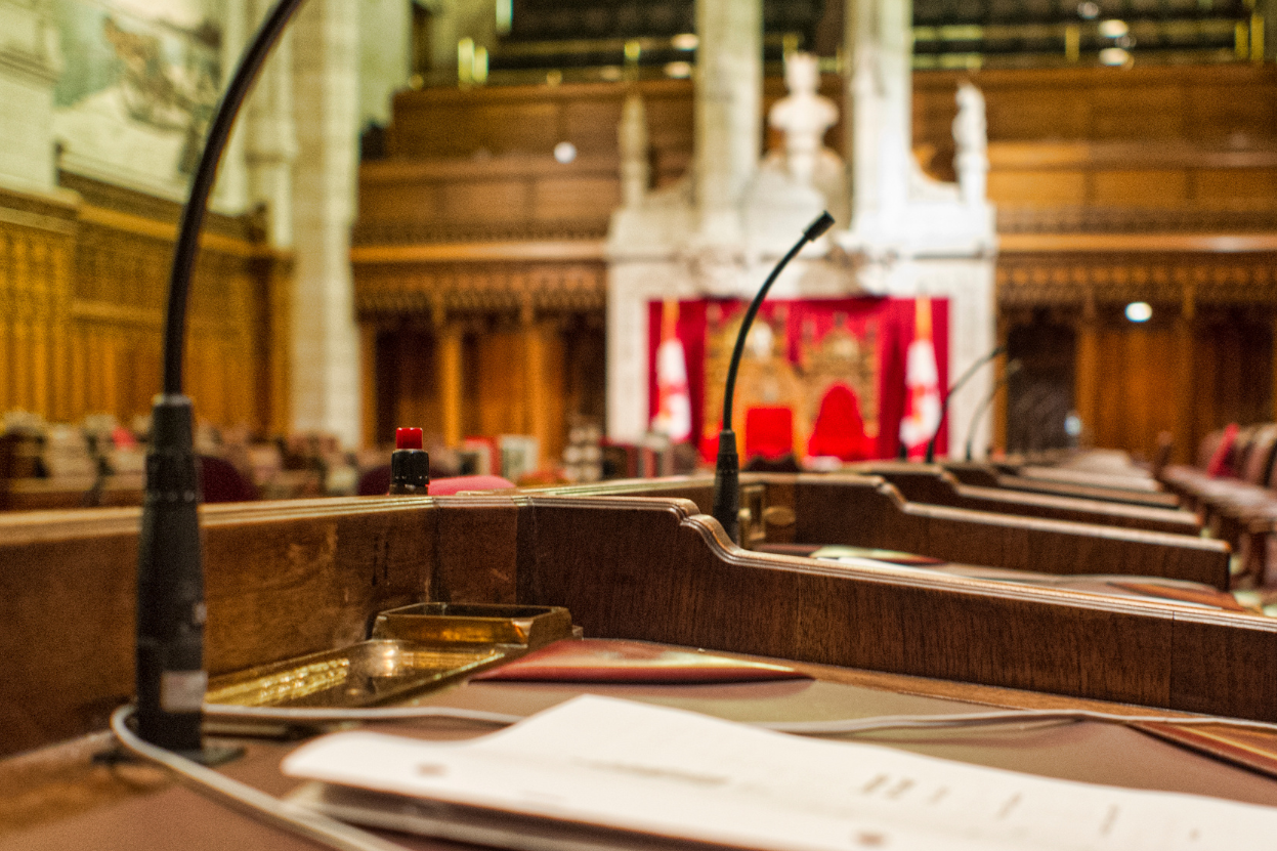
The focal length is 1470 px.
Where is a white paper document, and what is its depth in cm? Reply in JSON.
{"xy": [943, 823], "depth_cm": 32.7}
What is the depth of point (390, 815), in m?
0.346
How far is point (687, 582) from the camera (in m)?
0.555
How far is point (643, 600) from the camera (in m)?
0.561
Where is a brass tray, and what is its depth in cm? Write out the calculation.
Pixel: (396, 657)
Edges: (208, 701), (566, 614)
Size in pixels = sqrt((566 - 208)**2 + (701 - 614)**2) = 368 px
True size ~ 12.8 cm
Distance = focal length * true size / size in pixels = 1470 * 12.8 / 368 = 51.1 cm
